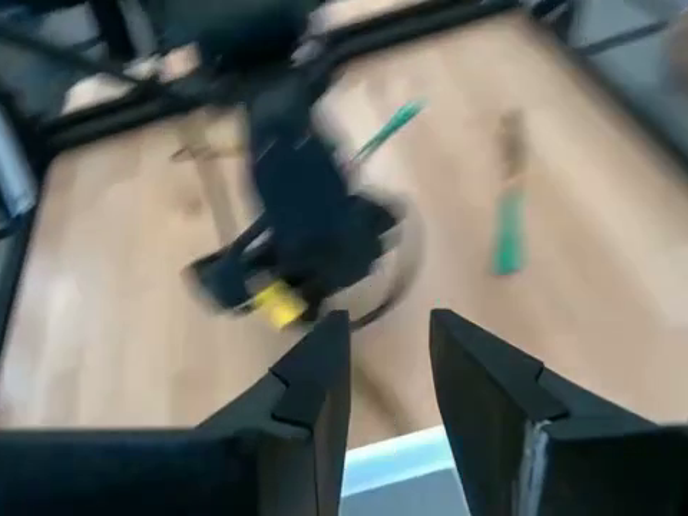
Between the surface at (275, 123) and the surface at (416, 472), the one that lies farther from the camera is the surface at (416, 472).
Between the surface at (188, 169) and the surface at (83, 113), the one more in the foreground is the surface at (188, 169).
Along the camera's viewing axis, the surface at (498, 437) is 71mm out.
